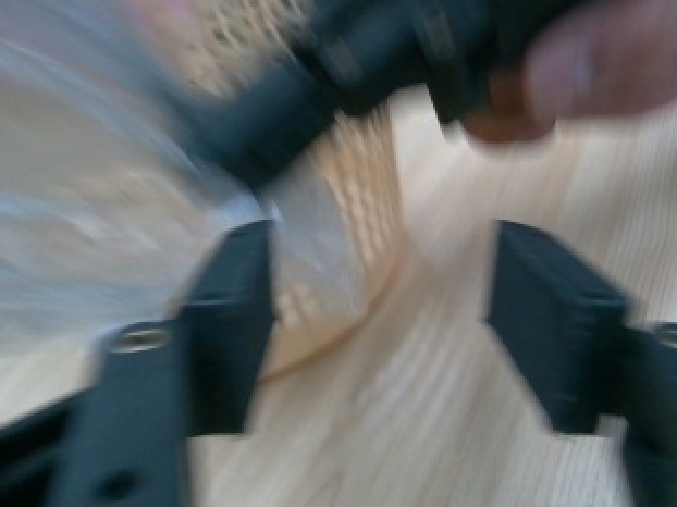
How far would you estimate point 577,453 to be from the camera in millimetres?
159

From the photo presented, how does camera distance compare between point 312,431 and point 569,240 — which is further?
point 569,240

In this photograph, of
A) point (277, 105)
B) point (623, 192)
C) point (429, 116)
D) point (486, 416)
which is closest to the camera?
point (277, 105)

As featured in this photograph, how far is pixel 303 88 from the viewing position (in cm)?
11.5

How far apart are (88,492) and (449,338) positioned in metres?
0.18

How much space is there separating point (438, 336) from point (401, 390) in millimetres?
32

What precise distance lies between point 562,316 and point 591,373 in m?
0.01

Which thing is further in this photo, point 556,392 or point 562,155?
point 562,155

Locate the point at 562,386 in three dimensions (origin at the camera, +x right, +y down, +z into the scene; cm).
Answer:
(3.7, 2.2, 7.7)

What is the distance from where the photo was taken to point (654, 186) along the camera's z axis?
24.7 centimetres

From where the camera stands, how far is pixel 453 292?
9.13 inches

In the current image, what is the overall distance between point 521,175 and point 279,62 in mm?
214

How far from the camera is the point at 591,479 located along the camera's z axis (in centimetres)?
15.2

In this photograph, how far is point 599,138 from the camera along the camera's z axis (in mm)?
294

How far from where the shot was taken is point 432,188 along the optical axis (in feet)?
1.01

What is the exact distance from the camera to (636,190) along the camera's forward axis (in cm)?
24.9

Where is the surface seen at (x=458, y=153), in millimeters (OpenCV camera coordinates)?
(84, -70, 330)
